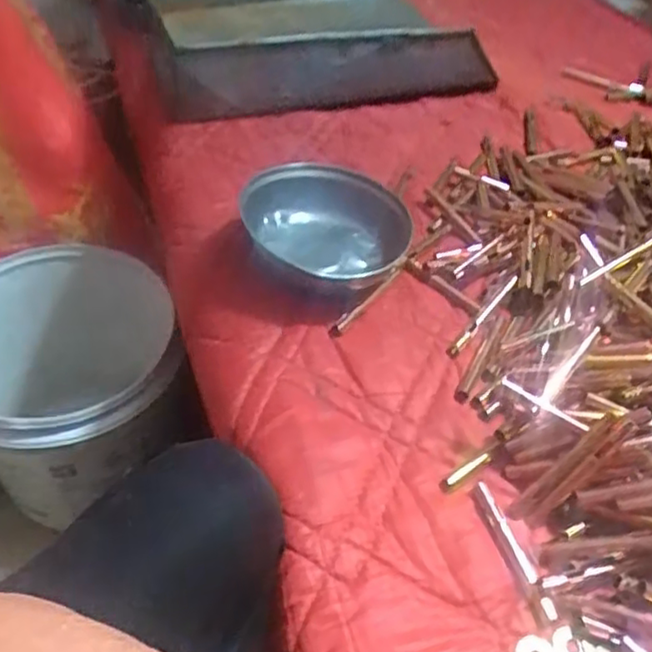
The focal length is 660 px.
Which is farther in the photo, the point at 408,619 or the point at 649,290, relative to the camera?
the point at 649,290

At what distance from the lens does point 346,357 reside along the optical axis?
1.603ft

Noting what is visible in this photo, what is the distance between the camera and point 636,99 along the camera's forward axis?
2.659 feet

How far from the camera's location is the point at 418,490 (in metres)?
0.427

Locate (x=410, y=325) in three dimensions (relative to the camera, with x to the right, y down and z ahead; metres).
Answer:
(0.065, 0.000, 0.508)

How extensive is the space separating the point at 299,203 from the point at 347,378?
0.580ft

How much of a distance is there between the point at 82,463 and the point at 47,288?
0.227m

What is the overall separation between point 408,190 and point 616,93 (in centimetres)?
36.3

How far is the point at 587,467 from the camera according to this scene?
1.319 ft

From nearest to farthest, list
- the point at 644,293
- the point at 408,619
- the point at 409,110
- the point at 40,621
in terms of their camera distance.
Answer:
the point at 40,621
the point at 408,619
the point at 644,293
the point at 409,110

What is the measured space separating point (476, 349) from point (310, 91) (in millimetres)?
340

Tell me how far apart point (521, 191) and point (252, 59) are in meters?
0.281

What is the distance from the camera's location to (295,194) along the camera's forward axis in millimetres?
569

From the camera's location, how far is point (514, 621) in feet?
1.237

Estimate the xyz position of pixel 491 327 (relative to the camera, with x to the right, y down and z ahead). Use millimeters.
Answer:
(128, 1, 515)

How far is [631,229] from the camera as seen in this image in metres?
0.574

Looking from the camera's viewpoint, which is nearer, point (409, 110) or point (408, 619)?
point (408, 619)

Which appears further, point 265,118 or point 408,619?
point 265,118

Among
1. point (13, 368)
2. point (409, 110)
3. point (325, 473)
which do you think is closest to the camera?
point (325, 473)

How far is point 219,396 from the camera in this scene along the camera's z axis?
482mm

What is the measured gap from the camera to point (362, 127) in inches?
28.33

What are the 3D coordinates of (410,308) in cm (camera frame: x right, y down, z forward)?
(6.7, -1.3, 52.4)

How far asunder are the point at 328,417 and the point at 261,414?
0.150 feet
